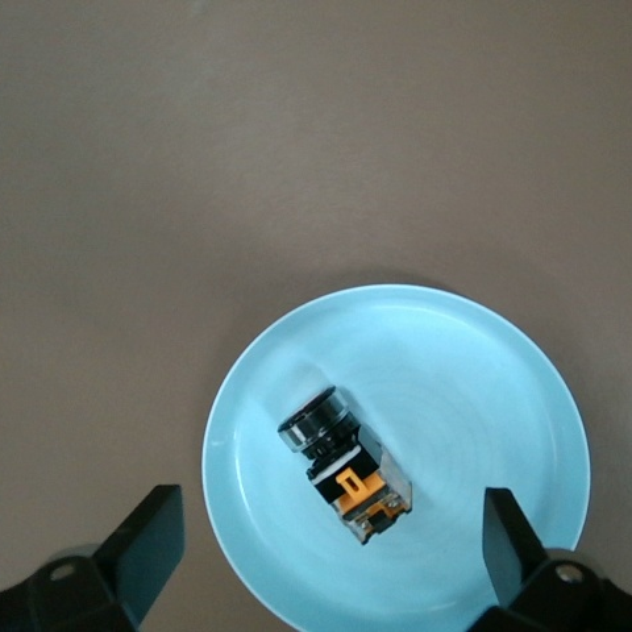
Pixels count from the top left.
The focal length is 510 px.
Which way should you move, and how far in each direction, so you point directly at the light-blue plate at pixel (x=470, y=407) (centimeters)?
Right by 6.3 centimeters / up by 1.2 centimeters.
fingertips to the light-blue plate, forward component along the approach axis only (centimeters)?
About 9.0 centimeters.
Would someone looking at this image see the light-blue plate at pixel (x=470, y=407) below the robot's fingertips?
No.
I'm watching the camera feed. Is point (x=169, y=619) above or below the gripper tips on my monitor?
Below.
